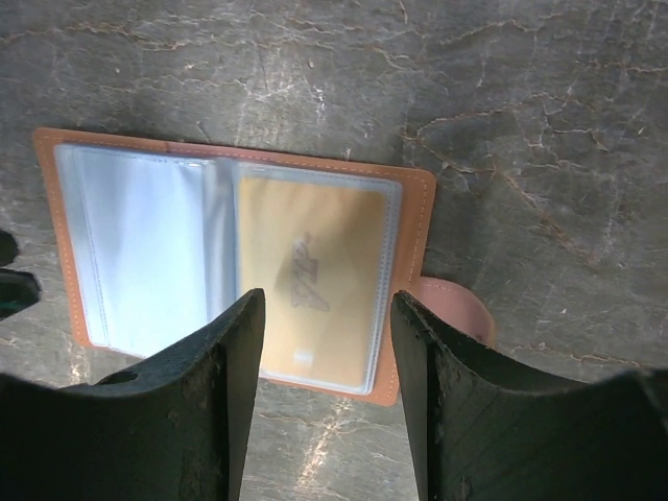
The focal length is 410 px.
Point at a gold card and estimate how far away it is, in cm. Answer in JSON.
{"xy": [309, 237], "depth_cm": 15.6}
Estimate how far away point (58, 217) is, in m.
0.182
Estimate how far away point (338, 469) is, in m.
0.207
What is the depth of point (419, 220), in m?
0.151
